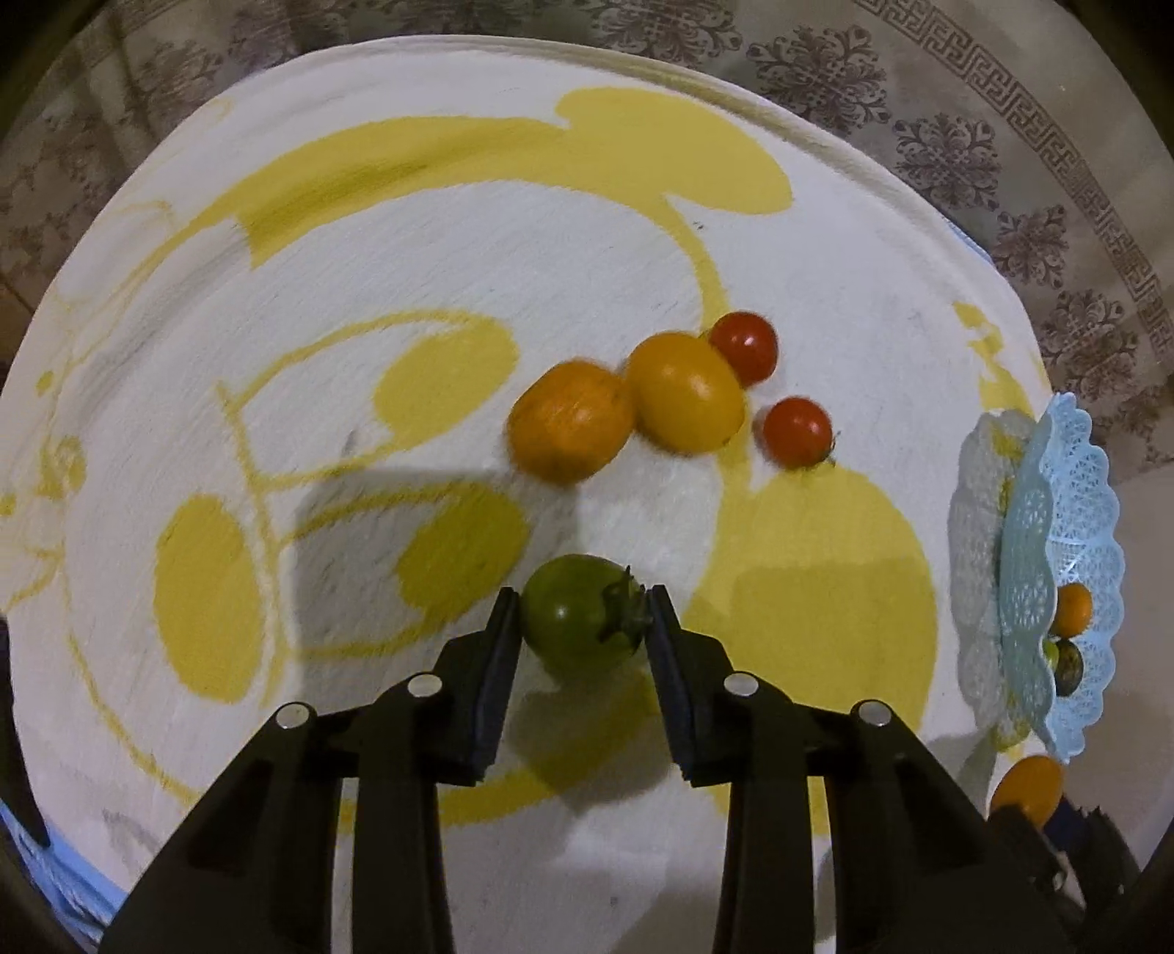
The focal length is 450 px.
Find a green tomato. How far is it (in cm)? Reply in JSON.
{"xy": [585, 610], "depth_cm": 10.4}
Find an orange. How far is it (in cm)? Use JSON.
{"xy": [572, 422], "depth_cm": 12.2}
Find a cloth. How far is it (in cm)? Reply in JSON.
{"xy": [271, 372], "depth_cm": 13.8}
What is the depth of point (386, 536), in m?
0.14
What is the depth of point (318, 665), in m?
0.12
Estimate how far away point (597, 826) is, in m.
0.12
